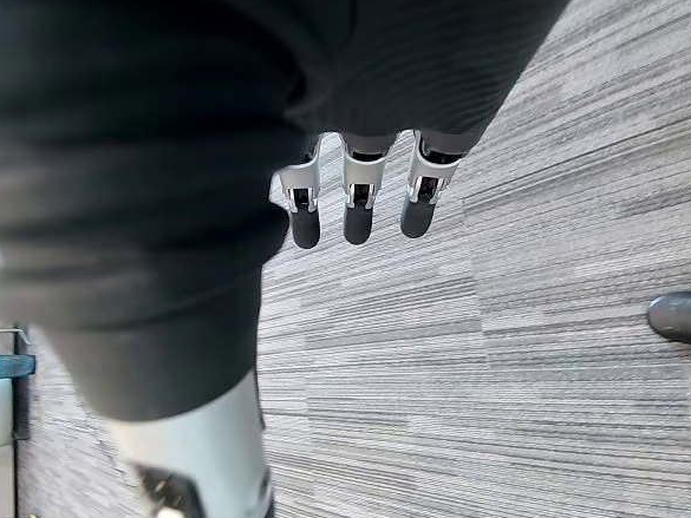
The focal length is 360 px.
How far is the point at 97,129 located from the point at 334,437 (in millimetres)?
869

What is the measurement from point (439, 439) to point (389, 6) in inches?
28.02

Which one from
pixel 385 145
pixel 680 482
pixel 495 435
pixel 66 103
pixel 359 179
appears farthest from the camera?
pixel 495 435

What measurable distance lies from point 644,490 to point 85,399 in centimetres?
65.9

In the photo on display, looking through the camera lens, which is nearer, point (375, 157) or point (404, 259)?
point (375, 157)

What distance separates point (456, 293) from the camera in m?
0.643

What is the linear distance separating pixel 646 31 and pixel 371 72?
0.643m

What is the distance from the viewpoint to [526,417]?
0.560 meters

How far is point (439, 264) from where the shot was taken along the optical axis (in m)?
0.665

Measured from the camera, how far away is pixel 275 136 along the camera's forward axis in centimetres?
5.6

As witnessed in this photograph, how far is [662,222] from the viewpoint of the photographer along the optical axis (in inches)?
18.63

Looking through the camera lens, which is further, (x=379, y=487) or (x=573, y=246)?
(x=379, y=487)

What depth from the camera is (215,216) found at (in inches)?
2.03

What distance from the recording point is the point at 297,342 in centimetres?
89.6

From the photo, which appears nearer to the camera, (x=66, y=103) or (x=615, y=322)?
(x=66, y=103)

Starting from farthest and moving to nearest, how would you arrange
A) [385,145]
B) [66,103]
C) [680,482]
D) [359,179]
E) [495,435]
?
[495,435] → [680,482] → [359,179] → [385,145] → [66,103]

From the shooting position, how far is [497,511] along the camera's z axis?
0.570m

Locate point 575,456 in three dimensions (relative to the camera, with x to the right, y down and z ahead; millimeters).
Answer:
(334, 286, 516)

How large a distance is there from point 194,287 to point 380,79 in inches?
2.08

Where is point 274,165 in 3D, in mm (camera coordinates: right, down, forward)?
(-12, -15, 60)

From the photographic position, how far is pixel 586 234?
1.727 feet

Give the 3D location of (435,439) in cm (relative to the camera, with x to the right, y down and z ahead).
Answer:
(16.4, 33.2, 64.9)

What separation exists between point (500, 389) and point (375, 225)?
38.8cm
